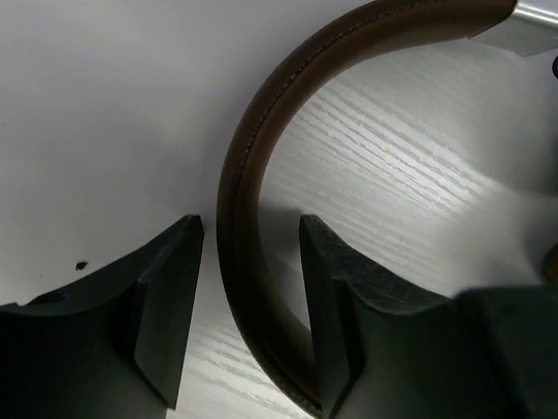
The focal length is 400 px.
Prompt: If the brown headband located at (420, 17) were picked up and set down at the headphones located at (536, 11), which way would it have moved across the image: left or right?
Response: right

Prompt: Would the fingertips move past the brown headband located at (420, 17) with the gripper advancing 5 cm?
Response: Yes

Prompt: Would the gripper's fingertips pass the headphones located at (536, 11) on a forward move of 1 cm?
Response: No

